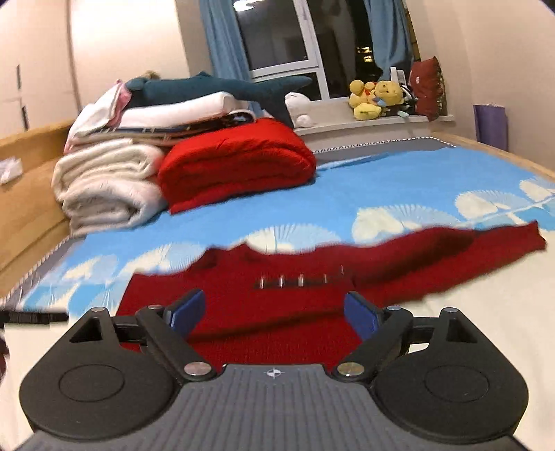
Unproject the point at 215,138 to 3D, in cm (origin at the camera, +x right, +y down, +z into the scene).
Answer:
(-20.5, -33.1, 85.9)

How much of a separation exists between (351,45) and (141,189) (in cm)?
207.6

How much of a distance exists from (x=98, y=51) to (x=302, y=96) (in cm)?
136.8

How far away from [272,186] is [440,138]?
1.07 meters

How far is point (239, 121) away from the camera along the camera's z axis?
942 millimetres

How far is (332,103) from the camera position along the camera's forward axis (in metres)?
2.00

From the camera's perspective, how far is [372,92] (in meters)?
1.34

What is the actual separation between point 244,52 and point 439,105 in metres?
1.48

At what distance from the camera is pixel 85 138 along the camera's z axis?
87.1 centimetres

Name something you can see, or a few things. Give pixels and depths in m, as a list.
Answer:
- dark red sweater (242, 308): 0.399 m
- folded red blanket (239, 167): 0.884 m

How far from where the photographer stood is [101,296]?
0.53m

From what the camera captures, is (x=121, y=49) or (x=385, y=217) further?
(x=121, y=49)

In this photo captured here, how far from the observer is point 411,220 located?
0.55 meters

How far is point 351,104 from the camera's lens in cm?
141.2

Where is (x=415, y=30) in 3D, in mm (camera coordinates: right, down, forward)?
(953, -1369, 1149)

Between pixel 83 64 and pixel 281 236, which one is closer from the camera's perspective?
pixel 281 236

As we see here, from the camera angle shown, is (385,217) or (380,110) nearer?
(385,217)

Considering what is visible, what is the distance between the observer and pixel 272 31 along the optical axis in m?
1.75
